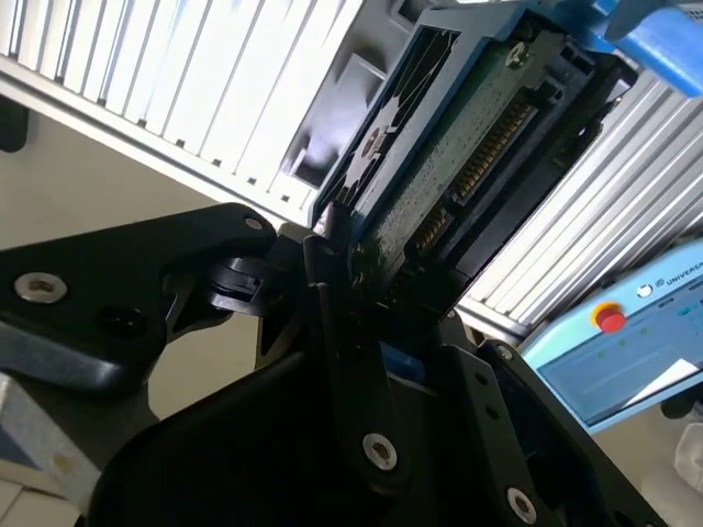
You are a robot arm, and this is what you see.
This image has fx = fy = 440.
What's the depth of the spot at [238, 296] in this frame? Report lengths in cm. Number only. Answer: 10.7
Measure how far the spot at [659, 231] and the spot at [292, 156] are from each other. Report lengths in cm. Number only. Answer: 43.0
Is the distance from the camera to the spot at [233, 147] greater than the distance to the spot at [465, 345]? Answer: Yes.
